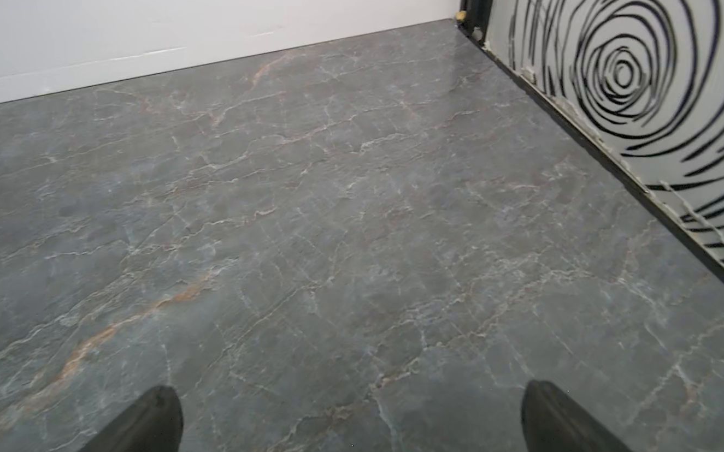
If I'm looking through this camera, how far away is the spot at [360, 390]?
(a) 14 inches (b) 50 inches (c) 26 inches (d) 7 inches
d
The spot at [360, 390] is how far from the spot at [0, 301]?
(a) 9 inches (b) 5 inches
a
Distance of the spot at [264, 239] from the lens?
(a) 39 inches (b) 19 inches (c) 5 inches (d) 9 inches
d
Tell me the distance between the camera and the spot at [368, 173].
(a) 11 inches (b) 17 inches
a
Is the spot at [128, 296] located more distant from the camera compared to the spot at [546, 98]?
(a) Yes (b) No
b
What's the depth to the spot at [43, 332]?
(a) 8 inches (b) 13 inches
a
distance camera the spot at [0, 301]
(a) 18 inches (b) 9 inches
b
